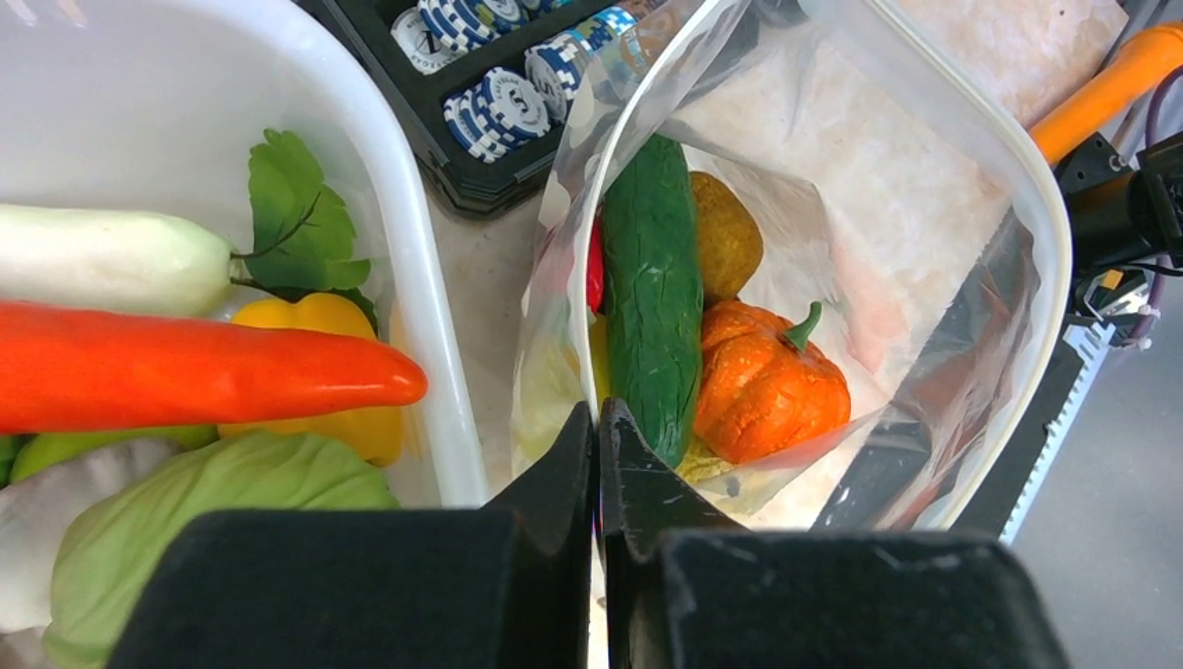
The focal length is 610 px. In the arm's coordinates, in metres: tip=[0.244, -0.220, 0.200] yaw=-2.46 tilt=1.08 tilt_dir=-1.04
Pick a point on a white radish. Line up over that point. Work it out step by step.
White radish: pixel (141, 264)
Spot straight below the gripper: (507, 433)
Gap right in the image ≈ -0.154 m
Gap up in the image ≈ 0.061 m
Image right, in the arm's axes = (cos(yaw), sin(yaw)) = (cos(-2.46), sin(-2.46)) = (-0.777, -0.630)
Image up, in the arm's axes = (-sin(yaw), cos(yaw)) = (0.630, -0.777)
Move = gap right · image right + gap up · image up = -0.154 · (-0.777, -0.630) + 0.061 · (0.630, -0.777) = (0.158, 0.050) m
Target = tip + move = (0.244, -0.220) + (0.158, 0.050) = (0.402, -0.170) m
Distance to move = √(0.158² + 0.050²) = 0.166 m
Lined up before the move (within 0.02 m)? 0.166 ≥ 0.02, so no
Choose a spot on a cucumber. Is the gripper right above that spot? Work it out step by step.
Cucumber: pixel (650, 215)
Spot straight below the gripper: (507, 433)
Gap right in the image ≈ 0.043 m
Gap up in the image ≈ 0.088 m
Image right, in the arm's axes = (cos(yaw), sin(yaw)) = (cos(-2.46), sin(-2.46)) = (-0.777, -0.630)
Image up, in the arm's axes = (-sin(yaw), cos(yaw)) = (0.630, -0.777)
Move = gap right · image right + gap up · image up = 0.043 · (-0.777, -0.630) + 0.088 · (0.630, -0.777) = (0.022, -0.095) m
Target = tip + move = (0.244, -0.220) + (0.022, -0.095) = (0.266, -0.315) m
Distance to move = √(0.022² + (-0.095)²) = 0.098 m
Lined up (within 0.02 m)? 0.098 ≥ 0.02, so no
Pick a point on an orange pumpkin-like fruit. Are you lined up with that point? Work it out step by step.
Orange pumpkin-like fruit: pixel (774, 396)
Spot straight below the gripper: (507, 433)
Gap right in the image ≈ 0.090 m
Gap up in the image ≈ 0.012 m
Image right, in the arm's axes = (cos(yaw), sin(yaw)) = (cos(-2.46), sin(-2.46)) = (-0.777, -0.630)
Image up, in the arm's axes = (-sin(yaw), cos(yaw)) = (0.630, -0.777)
Move = gap right · image right + gap up · image up = 0.090 · (-0.777, -0.630) + 0.012 · (0.630, -0.777) = (-0.062, -0.066) m
Target = tip + move = (0.244, -0.220) + (-0.062, -0.066) = (0.182, -0.286) m
Distance to move = √((-0.062)² + (-0.066)²) = 0.091 m
Lined up (within 0.02 m)? 0.091 ≥ 0.02, so no
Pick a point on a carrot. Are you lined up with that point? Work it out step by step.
Carrot: pixel (105, 370)
Spot straight below the gripper: (507, 433)
Gap right in the image ≈ -0.128 m
Gap up in the image ≈ 0.011 m
Image right, in the arm's axes = (cos(yaw), sin(yaw)) = (cos(-2.46), sin(-2.46)) = (-0.777, -0.630)
Image up, in the arm's axes = (-sin(yaw), cos(yaw)) = (0.630, -0.777)
Move = gap right · image right + gap up · image up = -0.128 · (-0.777, -0.630) + 0.011 · (0.630, -0.777) = (0.106, 0.072) m
Target = tip + move = (0.244, -0.220) + (0.106, 0.072) = (0.350, -0.148) m
Distance to move = √(0.106² + 0.072²) = 0.128 m
Lined up (within 0.02 m)? 0.128 ≥ 0.02, so no
